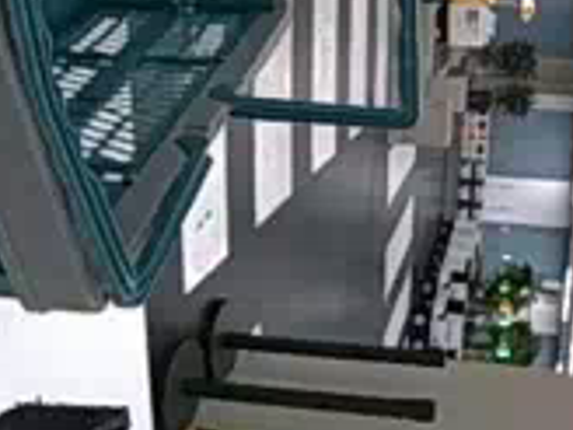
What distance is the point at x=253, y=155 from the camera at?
323.8cm from the camera.

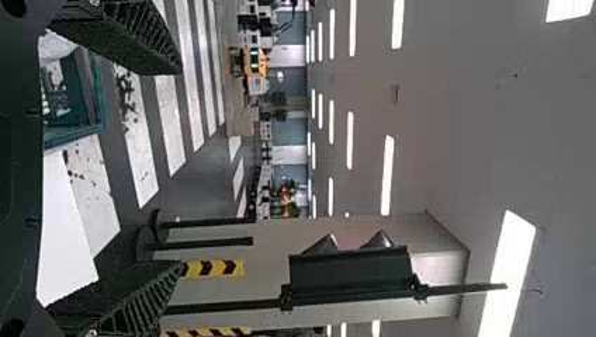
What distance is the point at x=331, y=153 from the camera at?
875.4cm from the camera.

